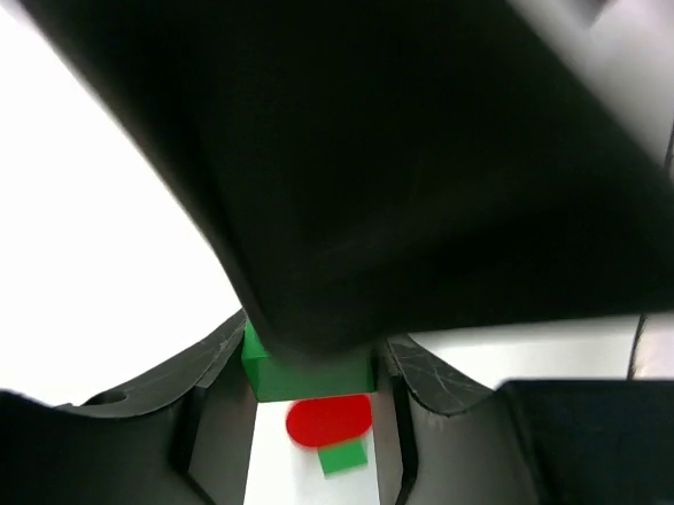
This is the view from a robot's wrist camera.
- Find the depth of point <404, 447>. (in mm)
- Estimated at 68 millimeters.
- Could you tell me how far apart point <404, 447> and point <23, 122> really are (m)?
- Close to 0.403 meters.
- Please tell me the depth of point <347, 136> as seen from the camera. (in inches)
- Somewhere near 2.1 inches.
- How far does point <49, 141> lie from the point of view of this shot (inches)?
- Close to 13.7 inches.
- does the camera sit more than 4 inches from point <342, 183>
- no
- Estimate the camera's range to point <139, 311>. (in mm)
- 341 millimeters from the camera.
